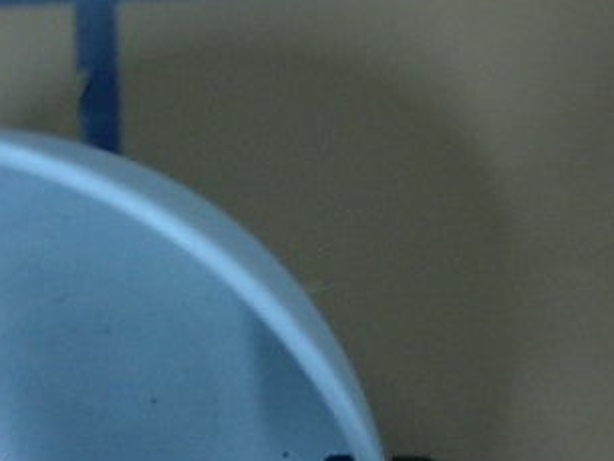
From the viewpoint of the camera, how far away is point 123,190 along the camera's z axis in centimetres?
17.1

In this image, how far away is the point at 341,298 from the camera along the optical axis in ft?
0.73

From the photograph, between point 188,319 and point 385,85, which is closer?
point 188,319

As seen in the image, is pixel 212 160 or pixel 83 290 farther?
pixel 212 160

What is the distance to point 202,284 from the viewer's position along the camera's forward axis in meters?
0.19

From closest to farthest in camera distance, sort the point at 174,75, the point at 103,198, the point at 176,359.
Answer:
the point at 103,198 < the point at 176,359 < the point at 174,75

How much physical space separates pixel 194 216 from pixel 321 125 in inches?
1.82

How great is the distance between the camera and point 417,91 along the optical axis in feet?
0.69

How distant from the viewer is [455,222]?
21.5cm

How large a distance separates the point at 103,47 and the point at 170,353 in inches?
2.85

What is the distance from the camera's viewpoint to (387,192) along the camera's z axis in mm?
215

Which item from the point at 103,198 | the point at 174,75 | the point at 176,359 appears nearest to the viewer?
the point at 103,198

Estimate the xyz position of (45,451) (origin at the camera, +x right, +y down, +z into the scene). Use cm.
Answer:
(-5.5, 4.6, 19.8)

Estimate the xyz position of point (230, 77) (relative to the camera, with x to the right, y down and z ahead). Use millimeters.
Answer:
(-17, -35, 212)

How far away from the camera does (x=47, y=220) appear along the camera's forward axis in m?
0.18

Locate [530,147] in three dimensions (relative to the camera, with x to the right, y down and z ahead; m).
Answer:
(0.050, -0.019, 0.210)

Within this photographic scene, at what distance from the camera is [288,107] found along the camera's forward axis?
212 mm

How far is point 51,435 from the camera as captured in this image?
0.20 meters

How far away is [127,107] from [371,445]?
106 millimetres

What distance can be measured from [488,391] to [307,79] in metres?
0.09

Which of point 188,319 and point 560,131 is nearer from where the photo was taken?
point 188,319

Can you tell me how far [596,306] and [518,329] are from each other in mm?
19

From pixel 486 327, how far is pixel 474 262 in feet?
0.05
